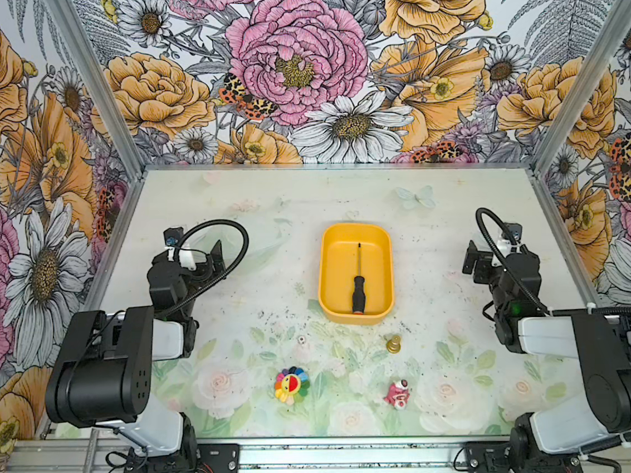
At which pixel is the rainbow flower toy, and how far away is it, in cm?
(292, 384), 83.5 cm
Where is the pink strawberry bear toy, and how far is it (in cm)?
(398, 394), 79.4 cm
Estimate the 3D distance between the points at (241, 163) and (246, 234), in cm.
56.2
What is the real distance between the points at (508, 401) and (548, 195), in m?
0.652
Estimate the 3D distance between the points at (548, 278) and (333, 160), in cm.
68.4
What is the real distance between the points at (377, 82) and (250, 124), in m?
0.361
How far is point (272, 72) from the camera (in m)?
1.042
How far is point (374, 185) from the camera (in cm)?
122.2
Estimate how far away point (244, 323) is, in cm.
93.0
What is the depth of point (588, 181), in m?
1.067
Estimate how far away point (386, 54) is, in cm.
101.1
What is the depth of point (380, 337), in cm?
91.1
